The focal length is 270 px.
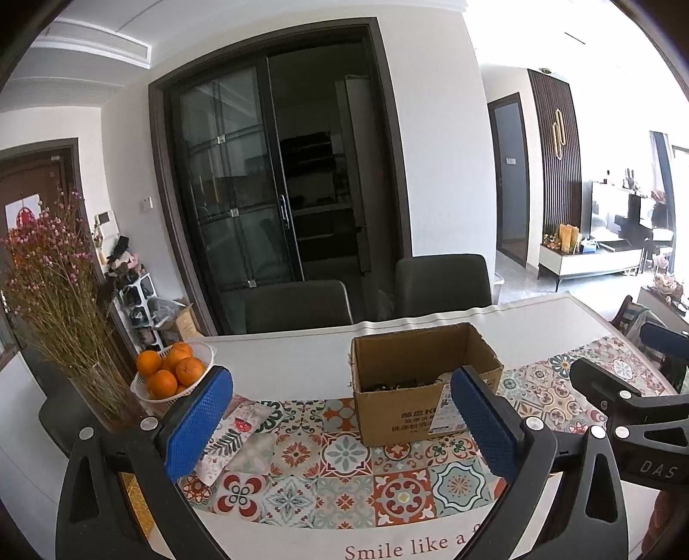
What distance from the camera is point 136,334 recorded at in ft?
5.244

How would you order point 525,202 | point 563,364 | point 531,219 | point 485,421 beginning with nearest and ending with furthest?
point 485,421
point 563,364
point 531,219
point 525,202

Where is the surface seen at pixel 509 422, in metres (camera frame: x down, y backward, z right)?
(0.042, -0.066, 0.055)

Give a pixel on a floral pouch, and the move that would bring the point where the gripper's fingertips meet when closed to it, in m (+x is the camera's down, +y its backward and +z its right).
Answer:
[232,430], offset (0.227, -0.294, -0.207)

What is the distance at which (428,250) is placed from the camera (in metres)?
1.555

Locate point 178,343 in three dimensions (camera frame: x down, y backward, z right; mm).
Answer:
(148, -658, -474)

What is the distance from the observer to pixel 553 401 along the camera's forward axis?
1.284 feet

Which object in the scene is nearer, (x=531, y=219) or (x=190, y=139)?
(x=190, y=139)

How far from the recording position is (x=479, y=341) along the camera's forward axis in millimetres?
427

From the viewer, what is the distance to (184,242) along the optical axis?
160.4 cm

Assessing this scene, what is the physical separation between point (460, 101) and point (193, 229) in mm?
1922

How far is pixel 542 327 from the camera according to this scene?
0.617 metres

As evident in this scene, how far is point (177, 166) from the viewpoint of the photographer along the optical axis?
55.46 inches

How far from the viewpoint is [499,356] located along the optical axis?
566 mm

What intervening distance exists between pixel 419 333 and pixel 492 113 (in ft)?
12.688

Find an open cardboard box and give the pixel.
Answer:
[424, 383]

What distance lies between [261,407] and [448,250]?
4.734 feet

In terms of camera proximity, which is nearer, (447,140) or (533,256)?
(447,140)

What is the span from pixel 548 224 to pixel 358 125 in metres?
2.264
